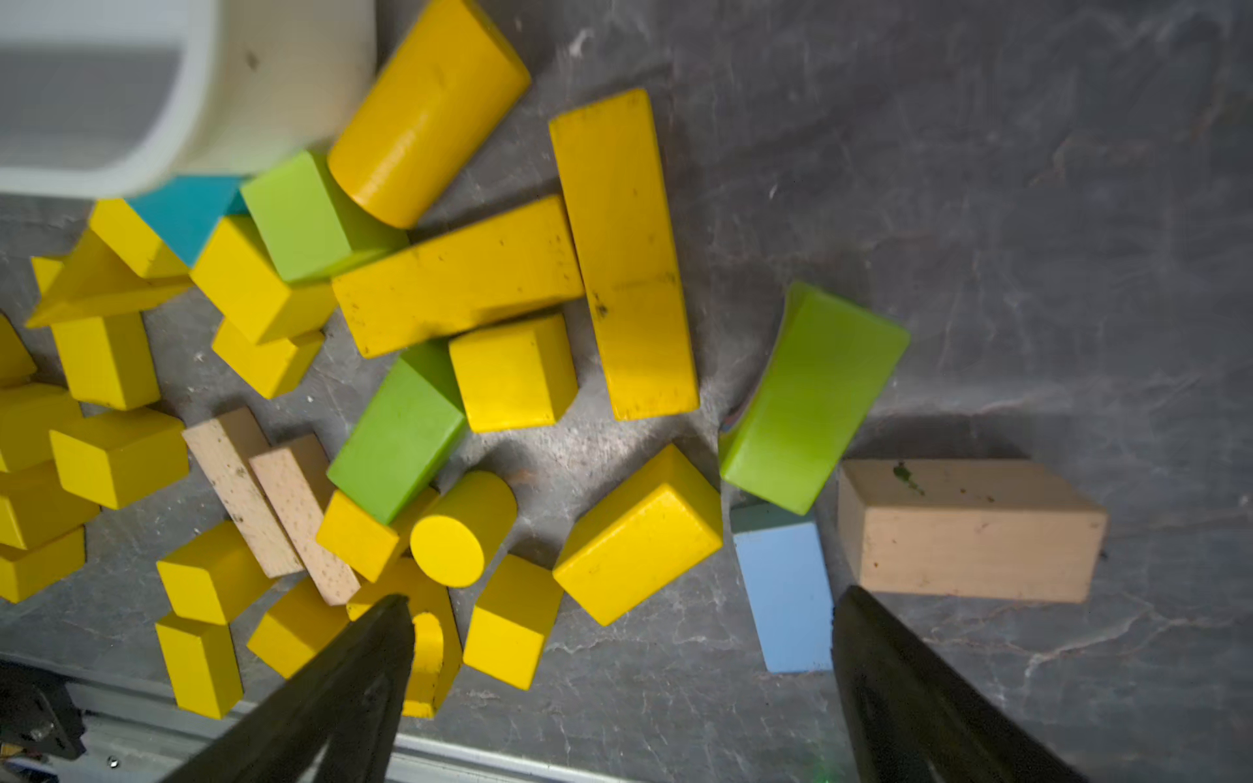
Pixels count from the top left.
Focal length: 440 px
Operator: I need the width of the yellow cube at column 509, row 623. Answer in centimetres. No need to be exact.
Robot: 3 cm
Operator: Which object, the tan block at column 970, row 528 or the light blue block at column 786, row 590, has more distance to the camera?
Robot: the light blue block
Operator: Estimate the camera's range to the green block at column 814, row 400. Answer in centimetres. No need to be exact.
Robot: 12 cm
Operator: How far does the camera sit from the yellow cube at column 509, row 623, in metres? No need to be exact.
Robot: 0.17 m
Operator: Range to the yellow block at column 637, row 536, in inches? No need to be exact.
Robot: 6 in
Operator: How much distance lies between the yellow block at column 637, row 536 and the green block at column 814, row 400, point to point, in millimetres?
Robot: 70 mm
